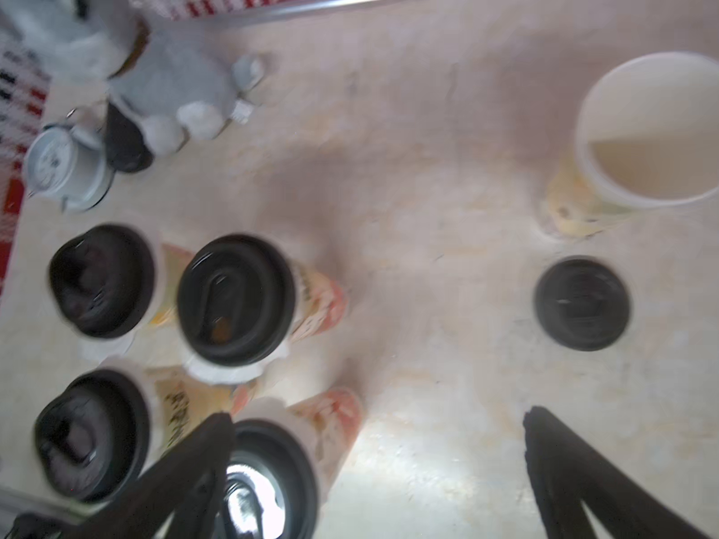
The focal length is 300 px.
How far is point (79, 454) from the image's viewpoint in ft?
0.768

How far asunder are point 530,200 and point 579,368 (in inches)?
7.04

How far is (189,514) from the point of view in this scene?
85 mm

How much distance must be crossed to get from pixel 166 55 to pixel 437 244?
1.314ft

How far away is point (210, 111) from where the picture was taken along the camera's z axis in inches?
17.17

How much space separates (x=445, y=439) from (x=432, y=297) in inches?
5.85

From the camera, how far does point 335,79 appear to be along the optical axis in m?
0.434

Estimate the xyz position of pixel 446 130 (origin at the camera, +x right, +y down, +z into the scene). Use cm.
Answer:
(11.3, -16.6, 37.9)

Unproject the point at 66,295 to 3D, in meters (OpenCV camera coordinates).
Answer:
(-0.237, 0.019, 0.257)

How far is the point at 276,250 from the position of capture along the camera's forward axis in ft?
0.726

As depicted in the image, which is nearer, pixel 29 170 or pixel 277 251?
pixel 277 251

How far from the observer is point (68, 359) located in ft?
1.643

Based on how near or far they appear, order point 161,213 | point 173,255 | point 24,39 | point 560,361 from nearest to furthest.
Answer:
1. point 173,255
2. point 560,361
3. point 24,39
4. point 161,213

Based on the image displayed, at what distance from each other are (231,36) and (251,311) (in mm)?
499

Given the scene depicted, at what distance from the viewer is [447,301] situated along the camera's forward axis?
0.352 meters

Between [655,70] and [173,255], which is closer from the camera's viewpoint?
[655,70]

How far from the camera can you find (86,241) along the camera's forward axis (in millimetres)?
257
